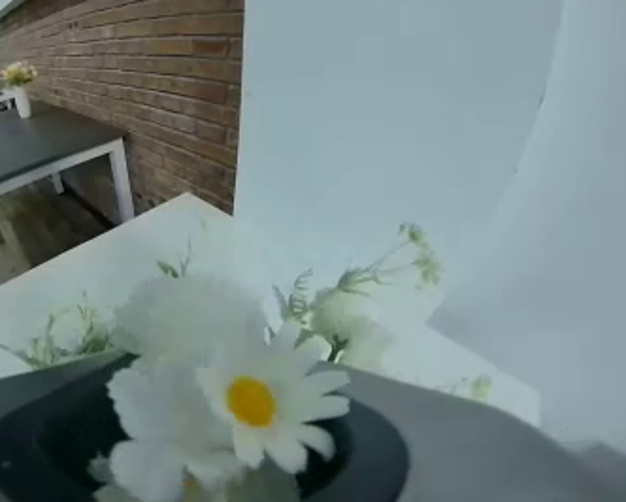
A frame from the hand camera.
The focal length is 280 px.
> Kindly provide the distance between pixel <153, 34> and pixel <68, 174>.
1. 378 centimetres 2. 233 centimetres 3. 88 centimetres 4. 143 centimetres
4
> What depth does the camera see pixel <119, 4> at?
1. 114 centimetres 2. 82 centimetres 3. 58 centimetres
3
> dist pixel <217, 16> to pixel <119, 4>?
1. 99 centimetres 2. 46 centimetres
2
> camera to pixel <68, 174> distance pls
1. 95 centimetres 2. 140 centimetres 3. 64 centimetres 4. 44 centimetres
2
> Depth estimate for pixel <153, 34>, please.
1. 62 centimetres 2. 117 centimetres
1
